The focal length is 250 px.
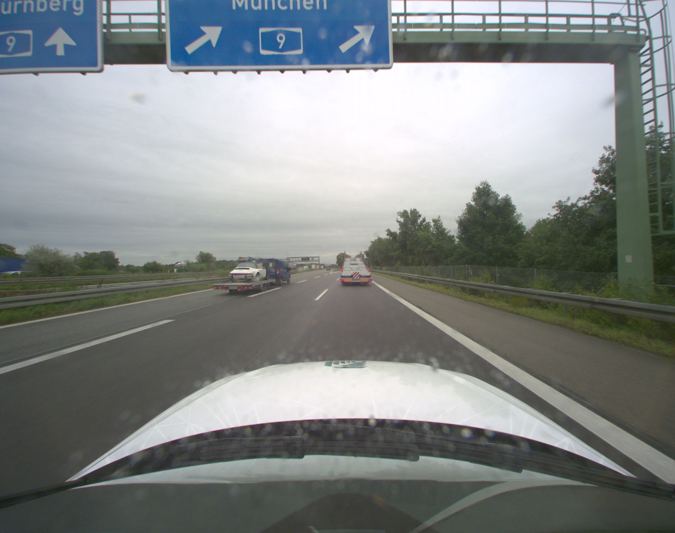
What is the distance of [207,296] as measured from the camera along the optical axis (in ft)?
42.8

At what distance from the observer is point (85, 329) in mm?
6253

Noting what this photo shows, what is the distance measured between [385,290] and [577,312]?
9.42 metres

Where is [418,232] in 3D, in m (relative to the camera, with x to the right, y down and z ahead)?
(11.35, -4.69, 37.38)

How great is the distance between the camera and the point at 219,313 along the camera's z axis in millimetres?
8178

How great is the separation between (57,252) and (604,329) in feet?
130

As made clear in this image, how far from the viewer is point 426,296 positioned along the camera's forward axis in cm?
1262

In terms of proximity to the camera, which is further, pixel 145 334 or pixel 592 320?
pixel 592 320

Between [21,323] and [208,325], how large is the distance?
5.41m

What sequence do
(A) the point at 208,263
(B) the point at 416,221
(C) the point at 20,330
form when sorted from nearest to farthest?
(C) the point at 20,330
(B) the point at 416,221
(A) the point at 208,263

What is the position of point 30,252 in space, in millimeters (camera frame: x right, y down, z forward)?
(-28967, -1128, 23455)

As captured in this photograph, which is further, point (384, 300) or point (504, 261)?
point (504, 261)

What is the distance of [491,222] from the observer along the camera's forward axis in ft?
94.1

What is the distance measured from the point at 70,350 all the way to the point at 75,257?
104 feet

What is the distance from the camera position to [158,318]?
737 centimetres

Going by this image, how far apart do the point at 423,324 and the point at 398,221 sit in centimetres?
4004

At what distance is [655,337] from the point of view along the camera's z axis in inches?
188

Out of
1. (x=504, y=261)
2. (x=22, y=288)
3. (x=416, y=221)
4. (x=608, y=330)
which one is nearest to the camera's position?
(x=608, y=330)

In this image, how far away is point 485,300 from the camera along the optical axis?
404 inches

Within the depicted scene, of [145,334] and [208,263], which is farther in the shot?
[208,263]

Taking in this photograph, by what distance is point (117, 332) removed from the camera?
19.4 ft

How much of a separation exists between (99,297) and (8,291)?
253 cm

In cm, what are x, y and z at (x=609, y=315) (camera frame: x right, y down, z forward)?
(632, 118, 597)
